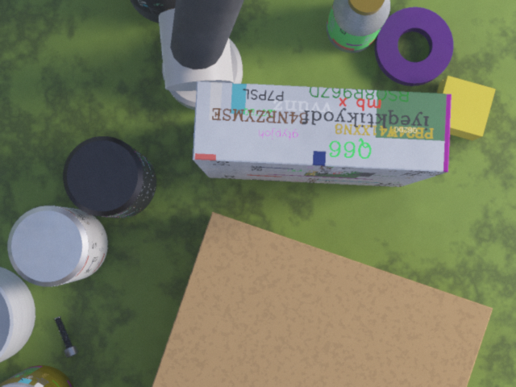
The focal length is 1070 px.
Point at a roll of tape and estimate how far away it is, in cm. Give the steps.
Location: (434, 37)
Edges: (385, 74), (441, 18)
Apparent size = √((441 − 385)² + (74 − 18)²) = 79 px
Physical size ≈ 7.3 cm
Depth = focal length × physical size ÷ apparent size = 1070 × 7.3 ÷ 79 = 98.9 cm
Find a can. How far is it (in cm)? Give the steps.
Location: (109, 178)
Edges: (106, 216), (113, 137)
Apparent size = √((113 − 106)² + (216 − 137)²) = 79 px
Physical size ≈ 6.5 cm
Depth = focal length × physical size ÷ apparent size = 1070 × 6.5 ÷ 79 = 88.0 cm
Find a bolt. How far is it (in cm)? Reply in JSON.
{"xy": [66, 339], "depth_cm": 98.1}
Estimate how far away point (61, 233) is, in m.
0.87
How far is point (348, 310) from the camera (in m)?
0.90
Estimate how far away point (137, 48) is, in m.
1.00
